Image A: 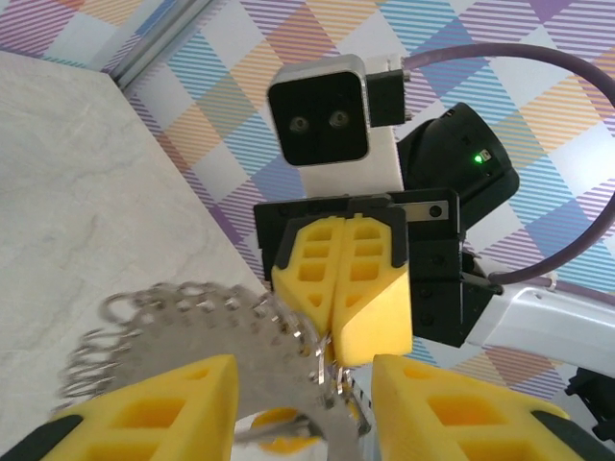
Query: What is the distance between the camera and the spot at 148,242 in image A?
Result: approx. 50cm
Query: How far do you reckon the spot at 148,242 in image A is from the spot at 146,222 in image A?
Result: approx. 4cm
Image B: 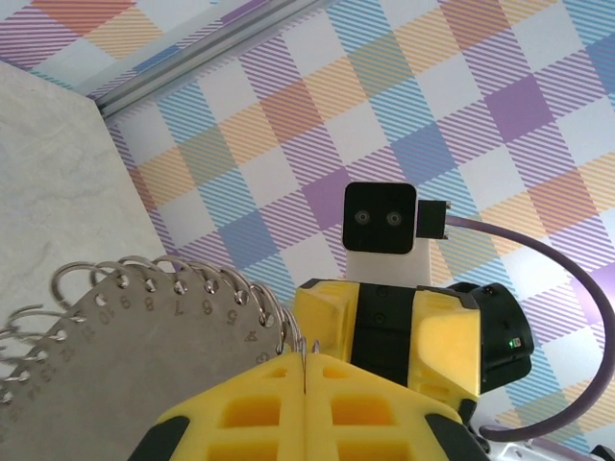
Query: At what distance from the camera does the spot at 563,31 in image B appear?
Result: approx. 62cm
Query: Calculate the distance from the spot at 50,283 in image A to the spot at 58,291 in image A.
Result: approx. 1cm
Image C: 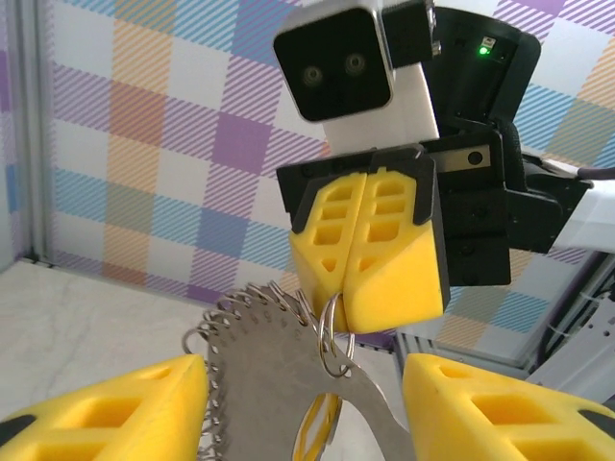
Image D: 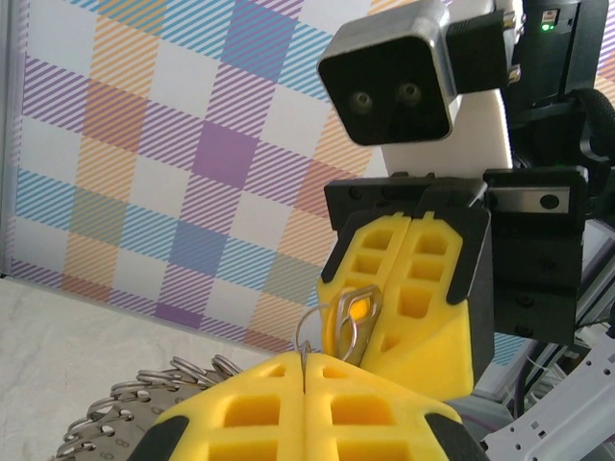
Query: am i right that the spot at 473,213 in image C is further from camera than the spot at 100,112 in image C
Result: no
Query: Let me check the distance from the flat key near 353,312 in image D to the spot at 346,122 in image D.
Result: approx. 7cm
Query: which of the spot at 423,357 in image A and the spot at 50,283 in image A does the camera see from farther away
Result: the spot at 423,357 in image A
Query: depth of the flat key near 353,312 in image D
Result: approx. 12cm
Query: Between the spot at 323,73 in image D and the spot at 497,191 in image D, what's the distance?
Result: approx. 8cm
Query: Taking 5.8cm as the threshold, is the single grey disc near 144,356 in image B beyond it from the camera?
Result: yes
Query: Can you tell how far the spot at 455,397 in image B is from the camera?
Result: approx. 13cm
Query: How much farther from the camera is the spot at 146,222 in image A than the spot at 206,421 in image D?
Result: 45cm
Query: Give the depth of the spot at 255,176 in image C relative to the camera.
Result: approx. 66cm
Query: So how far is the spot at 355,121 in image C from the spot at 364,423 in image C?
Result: approx. 53cm
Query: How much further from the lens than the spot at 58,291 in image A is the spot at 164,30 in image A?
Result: approx. 31cm
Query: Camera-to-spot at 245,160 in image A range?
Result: approx. 72cm
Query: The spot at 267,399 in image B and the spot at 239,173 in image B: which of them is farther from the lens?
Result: the spot at 239,173 in image B
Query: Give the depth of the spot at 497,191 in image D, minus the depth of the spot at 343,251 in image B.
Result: -54cm
